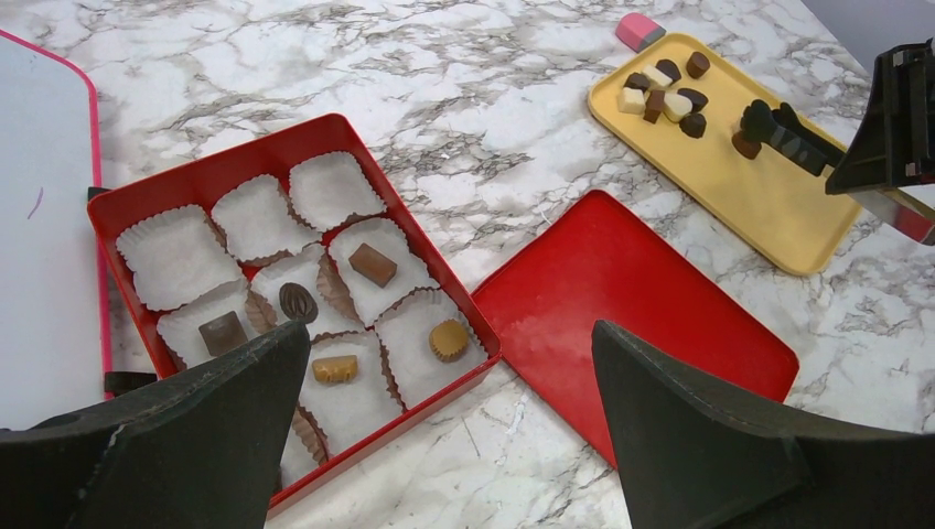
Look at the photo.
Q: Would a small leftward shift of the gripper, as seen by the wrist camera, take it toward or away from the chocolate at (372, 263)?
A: toward
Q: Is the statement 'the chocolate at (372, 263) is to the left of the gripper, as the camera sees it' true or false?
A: true
